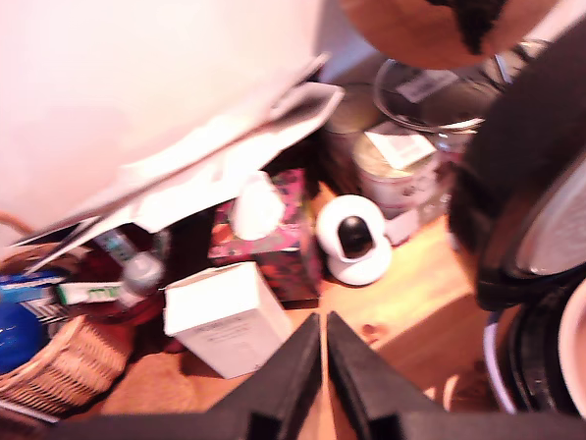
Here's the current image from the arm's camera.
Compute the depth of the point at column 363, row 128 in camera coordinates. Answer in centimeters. It's about 58.5 cm away.
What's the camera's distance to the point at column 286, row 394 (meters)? Roughly 0.085 m from the viewpoint.
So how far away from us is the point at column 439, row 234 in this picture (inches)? About 23.3 in from the camera.
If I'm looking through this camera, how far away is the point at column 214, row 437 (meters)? The depth is 0.055 m.
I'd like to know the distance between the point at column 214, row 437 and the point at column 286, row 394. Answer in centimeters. Looks like 3.2 cm.
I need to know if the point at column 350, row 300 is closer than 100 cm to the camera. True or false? true
